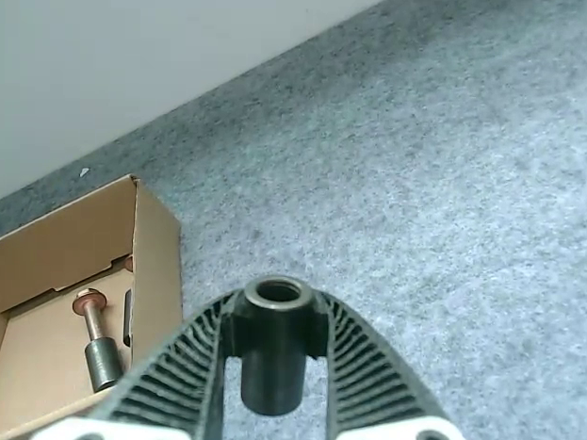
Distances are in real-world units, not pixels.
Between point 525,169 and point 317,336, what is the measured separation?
186 millimetres

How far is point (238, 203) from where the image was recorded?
311 mm

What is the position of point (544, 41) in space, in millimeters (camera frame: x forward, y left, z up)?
(291, -173, 123)

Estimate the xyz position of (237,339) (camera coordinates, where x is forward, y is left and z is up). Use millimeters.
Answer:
(111, 14, -31)

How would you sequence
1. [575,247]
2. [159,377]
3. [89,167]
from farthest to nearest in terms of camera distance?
[89,167] → [575,247] → [159,377]

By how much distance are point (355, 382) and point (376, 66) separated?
1.016ft

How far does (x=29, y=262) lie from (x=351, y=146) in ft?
0.801

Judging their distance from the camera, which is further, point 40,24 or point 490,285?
point 40,24

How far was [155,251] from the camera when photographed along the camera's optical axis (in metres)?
0.267

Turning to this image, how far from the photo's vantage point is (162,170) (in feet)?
1.237

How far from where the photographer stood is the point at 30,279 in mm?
315

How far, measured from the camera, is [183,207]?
33.4cm

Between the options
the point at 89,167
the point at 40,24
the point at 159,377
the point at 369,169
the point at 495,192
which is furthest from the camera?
the point at 89,167

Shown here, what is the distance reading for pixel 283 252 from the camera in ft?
0.878

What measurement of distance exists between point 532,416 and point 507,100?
0.192 m

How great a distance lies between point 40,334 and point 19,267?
0.050 metres

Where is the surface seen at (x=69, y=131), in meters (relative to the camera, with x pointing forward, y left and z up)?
(0.430, 0.224, 0.088)

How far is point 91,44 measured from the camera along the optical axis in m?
0.380

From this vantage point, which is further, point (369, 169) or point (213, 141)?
point (213, 141)

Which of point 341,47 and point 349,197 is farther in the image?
point 341,47

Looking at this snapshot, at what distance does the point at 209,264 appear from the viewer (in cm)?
28.6

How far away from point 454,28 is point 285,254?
0.758ft

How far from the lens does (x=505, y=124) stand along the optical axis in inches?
10.24
